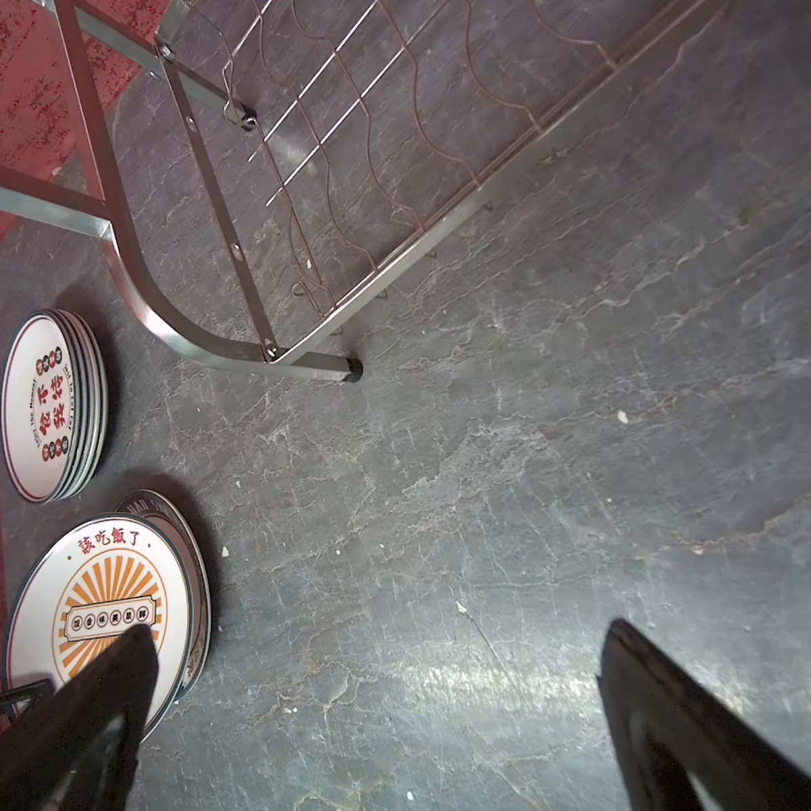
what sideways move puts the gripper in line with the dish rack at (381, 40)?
With respect to the gripper tips, the lateral displacement of the dish rack is 4 mm right.

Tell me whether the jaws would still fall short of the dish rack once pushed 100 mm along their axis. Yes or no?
Yes.

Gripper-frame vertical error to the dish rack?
To bring the jaws onto the dish rack vertically in the wrist view, the gripper should travel 153 mm up.

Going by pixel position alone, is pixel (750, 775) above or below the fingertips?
In the picture, pixel (750, 775) is below the fingertips.

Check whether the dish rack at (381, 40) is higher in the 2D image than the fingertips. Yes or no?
Yes.

